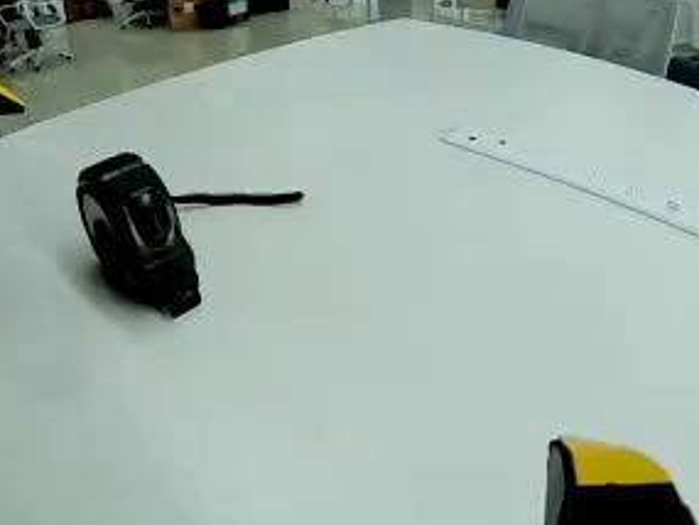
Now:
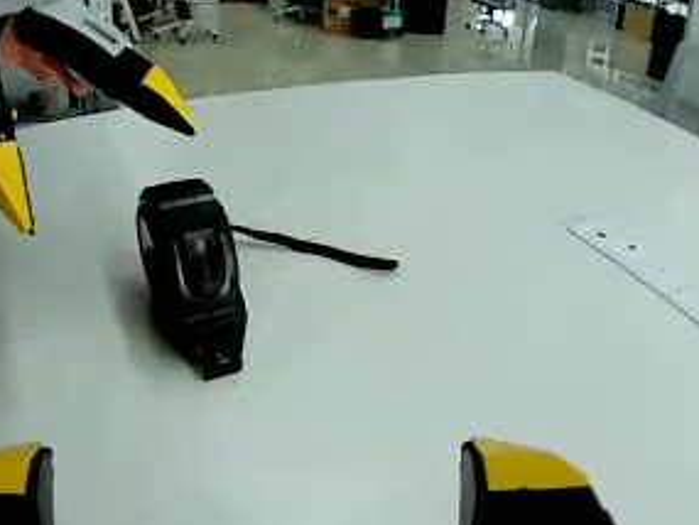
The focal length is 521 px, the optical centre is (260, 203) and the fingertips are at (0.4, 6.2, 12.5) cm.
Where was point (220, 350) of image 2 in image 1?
[178, 288]
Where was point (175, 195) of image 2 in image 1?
[111, 168]
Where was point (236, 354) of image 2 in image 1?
[194, 289]
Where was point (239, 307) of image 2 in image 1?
[185, 250]
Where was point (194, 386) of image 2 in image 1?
[163, 325]
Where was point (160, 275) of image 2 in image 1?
[112, 239]
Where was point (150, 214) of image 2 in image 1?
[94, 189]
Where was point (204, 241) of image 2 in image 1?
[149, 195]
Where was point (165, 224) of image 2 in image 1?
[110, 192]
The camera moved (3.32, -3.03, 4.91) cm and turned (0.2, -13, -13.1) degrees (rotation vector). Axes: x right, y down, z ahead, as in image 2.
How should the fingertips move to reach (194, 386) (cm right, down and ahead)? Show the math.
In image 1: (163, 325)
Lens distortion: too large to triangulate
Estimated depth ~ 27.0 cm
Right of the camera ~ -3.6 cm
Down from the camera ~ 10.0 cm
From the fingertips = (right, down, depth) - fingertips = (-3.6, 10.0, 27.0) - (0.4, 6.2, 12.5) = (-4.0, 3.8, 14.5) cm
Between the fingers? no
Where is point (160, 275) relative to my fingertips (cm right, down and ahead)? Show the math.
In image 1: (112, 239)
Lens distortion: small
Corrected for the turn = (112, 239) rotated by (-0.2, 13, 13.1) degrees = (229, 219)
Parallax in x = 229 - 160 = 69 px
Pixels from centre = 229 - 260 = -31 px
Depth = (focal length * move right - pixels from centre * move ahead) / parallax = (521 * 3.32 - (-31) * 4.91) / 69 = (1729.72 - (-152.21)) / 69 = 1881.93 / 69 = 27.3 cm
Right of the camera ~ -5.3 cm
Down from the camera ~ 3.9 cm
From the fingertips = (right, down, depth) - fingertips = (-5.3, 3.9, 27.3) - (0.4, 6.2, 12.5) = (-5.7, -2.3, 14.8) cm
Between the fingers? no
